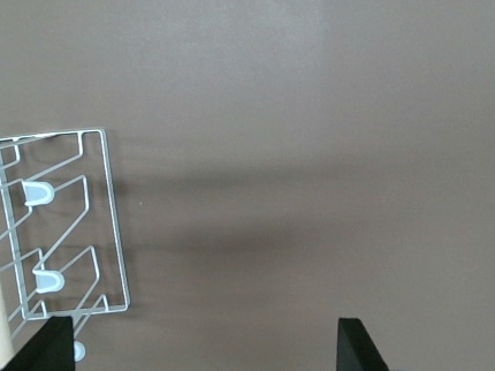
**What's the horizontal offset of the white rack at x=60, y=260 from the tool tip in this view (millimeters)?**
Probably 208 mm to the left.

**What depth does the camera see the white rack at (millimeters)?**
Looks like 550 mm.

